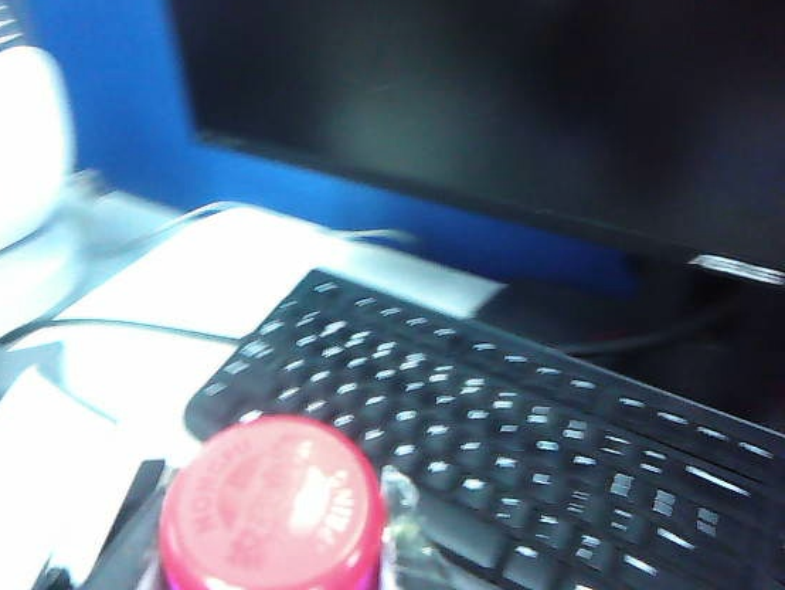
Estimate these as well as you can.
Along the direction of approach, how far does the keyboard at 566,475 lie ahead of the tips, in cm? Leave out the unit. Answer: 15.4
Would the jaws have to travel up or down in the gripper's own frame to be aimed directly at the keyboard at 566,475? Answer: down
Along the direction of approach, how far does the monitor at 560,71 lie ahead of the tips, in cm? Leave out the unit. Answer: 20.6
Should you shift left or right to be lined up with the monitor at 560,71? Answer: right
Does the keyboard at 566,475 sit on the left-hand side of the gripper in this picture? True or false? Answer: false
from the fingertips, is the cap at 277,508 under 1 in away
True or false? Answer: true
